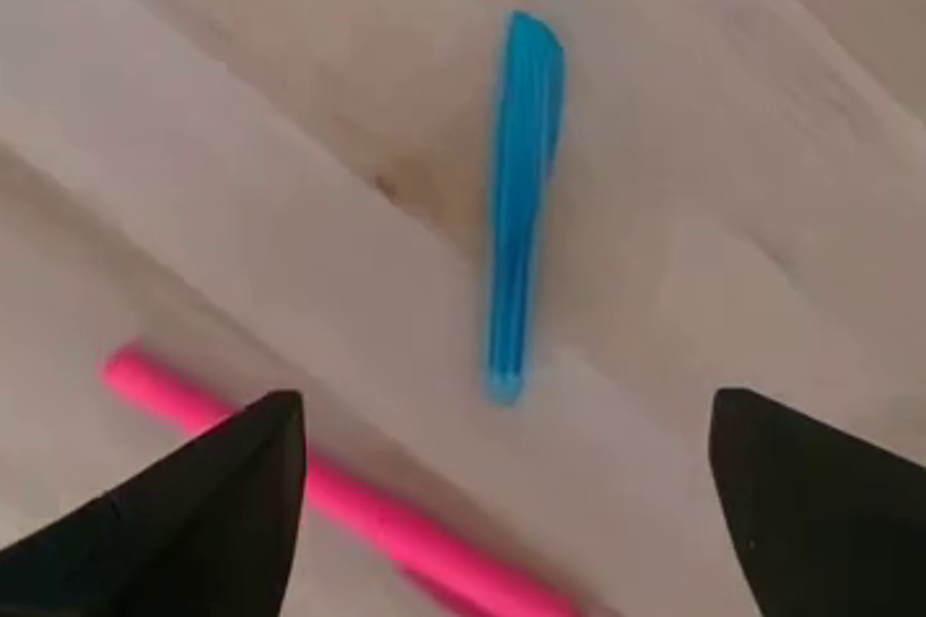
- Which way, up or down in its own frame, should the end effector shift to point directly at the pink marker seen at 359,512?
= down
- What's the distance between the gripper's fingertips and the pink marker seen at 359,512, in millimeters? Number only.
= 108
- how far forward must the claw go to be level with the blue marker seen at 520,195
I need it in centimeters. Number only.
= 9.4
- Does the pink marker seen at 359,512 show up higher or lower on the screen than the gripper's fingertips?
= Lower.
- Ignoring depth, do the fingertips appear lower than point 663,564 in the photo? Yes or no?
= No.
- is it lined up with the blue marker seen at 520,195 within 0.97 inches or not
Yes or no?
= Yes.
